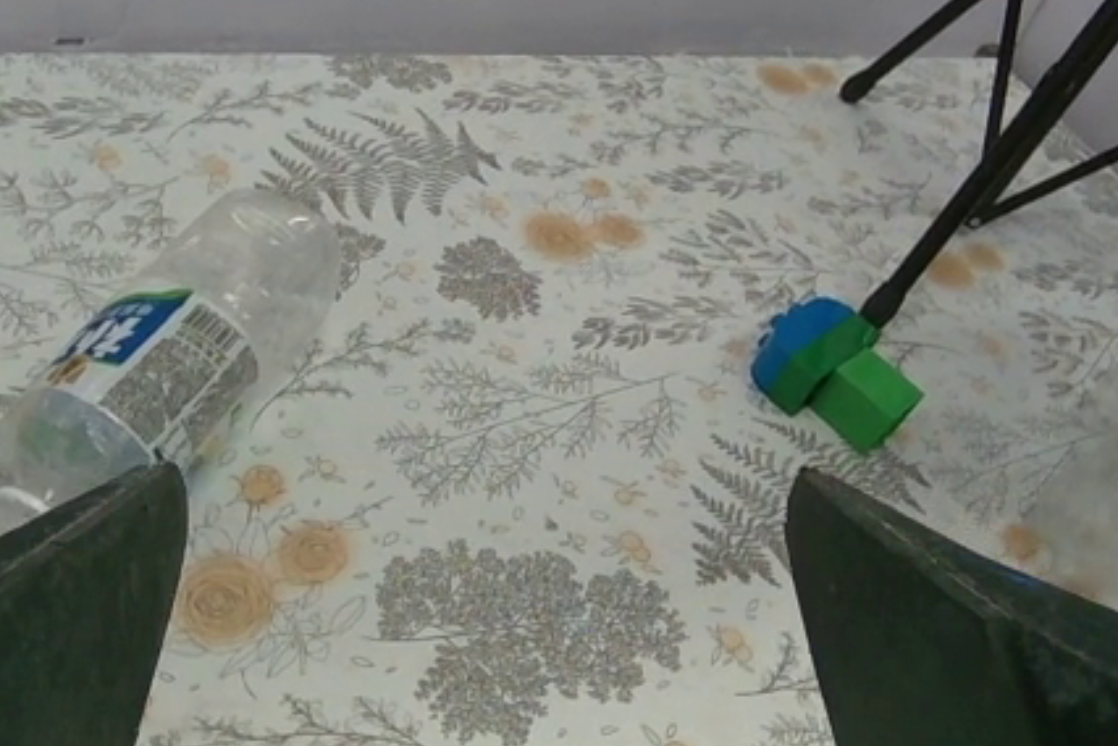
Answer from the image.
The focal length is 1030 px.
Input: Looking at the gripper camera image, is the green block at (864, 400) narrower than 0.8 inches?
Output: nope
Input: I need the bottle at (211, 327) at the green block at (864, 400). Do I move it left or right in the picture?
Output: right
